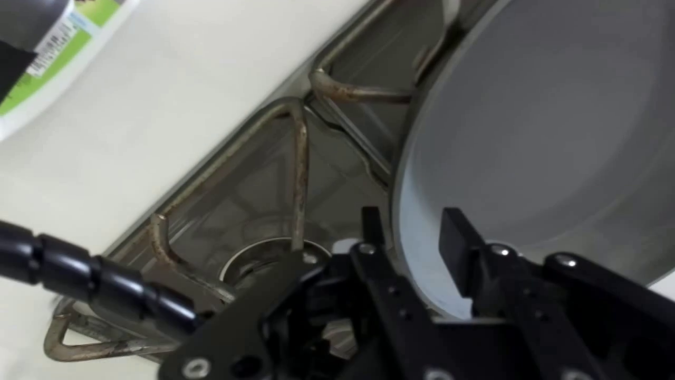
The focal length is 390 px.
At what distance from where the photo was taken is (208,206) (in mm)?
232

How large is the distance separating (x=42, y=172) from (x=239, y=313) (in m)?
0.169

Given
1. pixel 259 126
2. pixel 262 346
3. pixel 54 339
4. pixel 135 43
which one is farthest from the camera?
pixel 54 339

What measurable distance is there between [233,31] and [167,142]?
0.068 meters

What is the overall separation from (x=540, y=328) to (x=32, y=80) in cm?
18.8

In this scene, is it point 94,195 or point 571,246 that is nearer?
point 94,195

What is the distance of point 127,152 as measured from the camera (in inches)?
7.94

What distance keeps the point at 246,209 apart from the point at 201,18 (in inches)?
4.35

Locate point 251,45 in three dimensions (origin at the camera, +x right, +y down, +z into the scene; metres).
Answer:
(-0.043, -0.071, 0.187)

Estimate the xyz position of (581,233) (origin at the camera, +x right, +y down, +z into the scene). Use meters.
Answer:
(0.152, 0.026, 0.243)

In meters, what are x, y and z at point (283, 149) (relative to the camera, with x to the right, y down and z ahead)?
(-0.032, -0.025, 0.222)

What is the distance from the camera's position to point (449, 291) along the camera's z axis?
20.2 cm

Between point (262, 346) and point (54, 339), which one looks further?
point (54, 339)

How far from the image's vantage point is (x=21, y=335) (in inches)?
9.95

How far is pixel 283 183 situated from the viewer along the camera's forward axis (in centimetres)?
23.5

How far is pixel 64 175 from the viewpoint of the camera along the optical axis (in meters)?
0.201

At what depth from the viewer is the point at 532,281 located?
0.336ft

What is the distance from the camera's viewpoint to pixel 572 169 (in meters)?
0.235

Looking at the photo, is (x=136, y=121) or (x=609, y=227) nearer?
(x=136, y=121)

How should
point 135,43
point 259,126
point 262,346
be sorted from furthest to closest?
point 259,126, point 135,43, point 262,346

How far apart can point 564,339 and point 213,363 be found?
7.2cm

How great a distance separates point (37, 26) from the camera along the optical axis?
11.1 cm

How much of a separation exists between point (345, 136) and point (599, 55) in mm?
139
